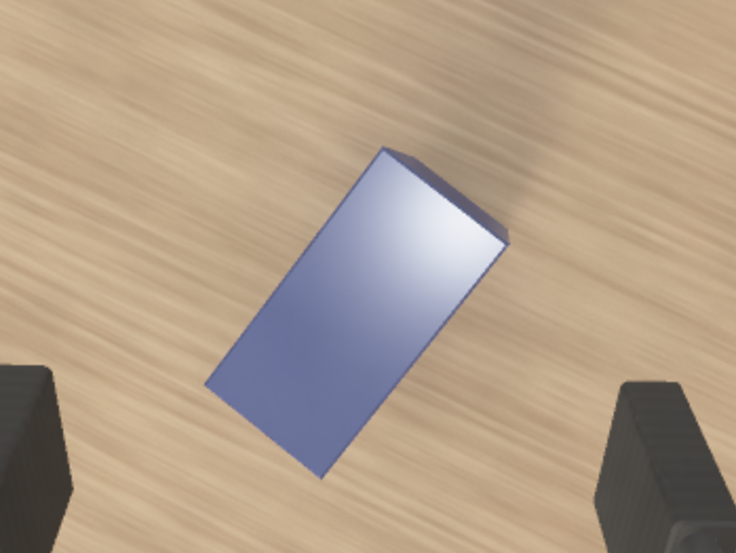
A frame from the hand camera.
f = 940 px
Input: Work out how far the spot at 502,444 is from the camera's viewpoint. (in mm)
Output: Looks like 304 mm.
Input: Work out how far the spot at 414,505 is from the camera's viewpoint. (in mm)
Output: Looks like 310 mm.
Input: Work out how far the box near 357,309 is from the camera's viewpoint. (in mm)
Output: Looks like 222 mm.
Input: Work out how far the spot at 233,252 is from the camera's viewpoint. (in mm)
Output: Looks like 311 mm.
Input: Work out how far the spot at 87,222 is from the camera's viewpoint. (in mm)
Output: Looks like 317 mm.
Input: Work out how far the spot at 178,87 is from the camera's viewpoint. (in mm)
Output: Looks like 309 mm.
